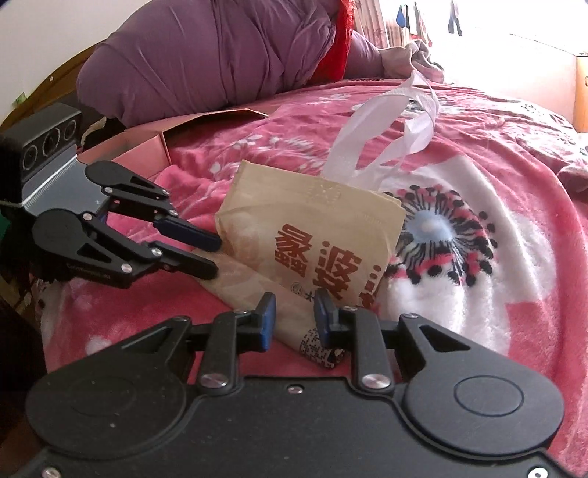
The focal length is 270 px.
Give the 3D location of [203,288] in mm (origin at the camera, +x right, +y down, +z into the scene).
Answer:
(-67, 37, 189)

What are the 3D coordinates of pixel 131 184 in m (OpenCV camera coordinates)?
(-0.149, -0.048, 0.213)

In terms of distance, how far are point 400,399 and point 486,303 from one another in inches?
4.68

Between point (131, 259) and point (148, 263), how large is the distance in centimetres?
1.3

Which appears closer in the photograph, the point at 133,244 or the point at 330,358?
the point at 330,358

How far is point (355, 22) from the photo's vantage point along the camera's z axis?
1646mm

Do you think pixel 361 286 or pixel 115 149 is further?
pixel 115 149

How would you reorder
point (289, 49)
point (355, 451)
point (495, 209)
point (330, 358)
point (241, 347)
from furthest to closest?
point (289, 49)
point (495, 209)
point (330, 358)
point (241, 347)
point (355, 451)

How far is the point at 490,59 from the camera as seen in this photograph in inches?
74.87

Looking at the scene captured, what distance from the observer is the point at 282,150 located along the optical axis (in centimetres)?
34.4

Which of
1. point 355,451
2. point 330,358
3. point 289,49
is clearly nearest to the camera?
point 355,451

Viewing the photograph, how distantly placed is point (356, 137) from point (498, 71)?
3274 mm

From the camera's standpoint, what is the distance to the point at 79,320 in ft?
0.548

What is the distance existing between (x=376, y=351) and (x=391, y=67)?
105.7 cm

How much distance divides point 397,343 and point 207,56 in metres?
0.742

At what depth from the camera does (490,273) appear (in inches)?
5.59

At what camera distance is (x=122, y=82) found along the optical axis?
49.4cm

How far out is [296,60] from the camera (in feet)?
2.186

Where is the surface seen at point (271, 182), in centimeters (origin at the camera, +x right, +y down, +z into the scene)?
(-1.7, -3.9, 19.4)

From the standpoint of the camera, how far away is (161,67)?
0.522 metres

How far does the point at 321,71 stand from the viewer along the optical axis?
73.9 centimetres

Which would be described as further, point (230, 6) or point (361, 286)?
point (230, 6)

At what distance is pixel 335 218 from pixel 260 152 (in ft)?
0.723
